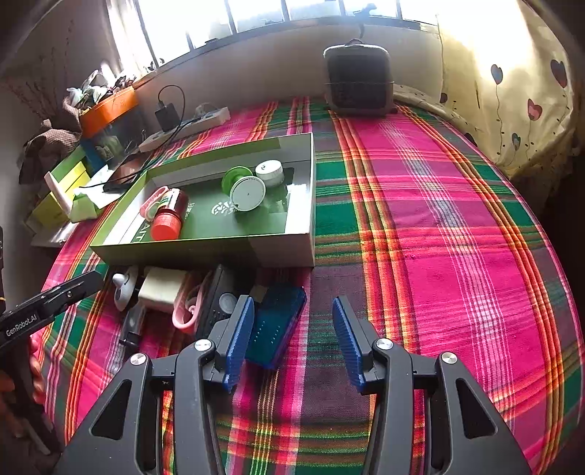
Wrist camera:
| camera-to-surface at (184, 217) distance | 0.21 metres |
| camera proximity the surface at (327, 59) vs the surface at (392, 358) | the surface at (392, 358) |
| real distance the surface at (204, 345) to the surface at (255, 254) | 0.08 metres |
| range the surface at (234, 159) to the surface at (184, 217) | 0.10 metres |
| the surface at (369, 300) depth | 0.13 metres |
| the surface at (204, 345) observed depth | 0.08 metres |
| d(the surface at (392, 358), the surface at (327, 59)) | 0.40 metres |
